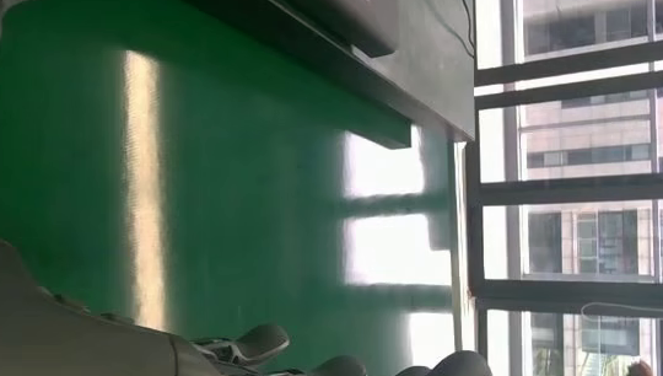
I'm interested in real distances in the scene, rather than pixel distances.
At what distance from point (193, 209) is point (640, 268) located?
239.0 cm

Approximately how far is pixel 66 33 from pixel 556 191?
2.33m

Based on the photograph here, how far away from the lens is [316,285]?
436 millimetres

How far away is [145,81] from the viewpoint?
29.4 centimetres

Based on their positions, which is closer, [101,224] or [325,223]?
[101,224]

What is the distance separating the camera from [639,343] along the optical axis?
2248 millimetres

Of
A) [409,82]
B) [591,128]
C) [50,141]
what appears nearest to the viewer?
[50,141]

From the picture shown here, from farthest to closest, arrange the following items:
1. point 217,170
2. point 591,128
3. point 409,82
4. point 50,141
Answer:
point 591,128, point 409,82, point 217,170, point 50,141

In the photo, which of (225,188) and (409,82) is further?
(409,82)

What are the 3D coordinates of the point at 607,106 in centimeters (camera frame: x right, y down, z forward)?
(117.6, -34.6, 225.0)

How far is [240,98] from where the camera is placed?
360 millimetres

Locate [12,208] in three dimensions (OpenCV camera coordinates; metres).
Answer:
(-0.138, 0.009, 0.231)

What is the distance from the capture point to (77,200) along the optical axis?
0.845 feet

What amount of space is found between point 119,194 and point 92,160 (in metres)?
0.02

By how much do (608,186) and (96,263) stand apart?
2342mm

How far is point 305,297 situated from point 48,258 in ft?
0.72

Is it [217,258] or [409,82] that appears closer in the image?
[217,258]

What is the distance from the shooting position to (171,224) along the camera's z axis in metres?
0.31

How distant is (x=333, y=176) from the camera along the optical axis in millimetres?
463

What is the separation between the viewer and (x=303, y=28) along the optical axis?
0.35 m

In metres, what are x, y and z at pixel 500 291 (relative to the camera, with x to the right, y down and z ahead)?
(0.798, 0.491, 2.443)

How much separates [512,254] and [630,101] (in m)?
0.82

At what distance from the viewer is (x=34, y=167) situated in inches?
9.48
